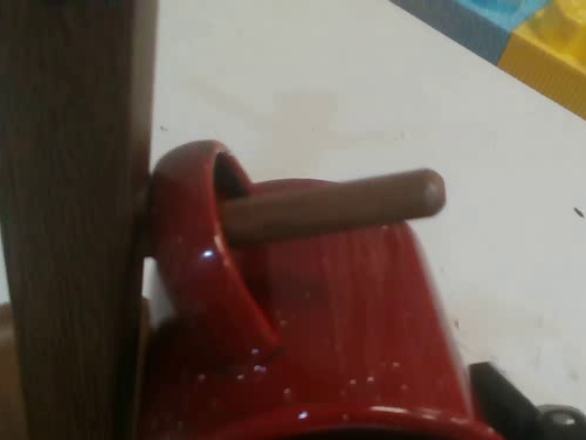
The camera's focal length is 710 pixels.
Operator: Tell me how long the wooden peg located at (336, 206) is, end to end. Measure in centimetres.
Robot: 4.4 centimetres
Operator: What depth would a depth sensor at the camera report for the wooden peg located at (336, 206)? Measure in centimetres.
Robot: 13.7 centimetres
